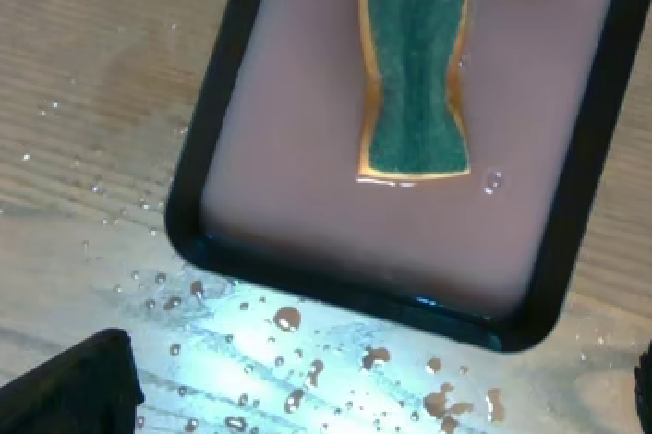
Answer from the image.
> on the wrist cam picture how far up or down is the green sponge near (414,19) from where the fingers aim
I'd say 0.4 centimetres up.
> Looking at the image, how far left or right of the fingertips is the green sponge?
Roughly 1.2 centimetres to the right.
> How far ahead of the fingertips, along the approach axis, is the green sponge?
It's 21.2 centimetres.
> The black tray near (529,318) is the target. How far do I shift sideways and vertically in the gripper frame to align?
Go 7.4 centimetres to the right and 14.5 centimetres down.
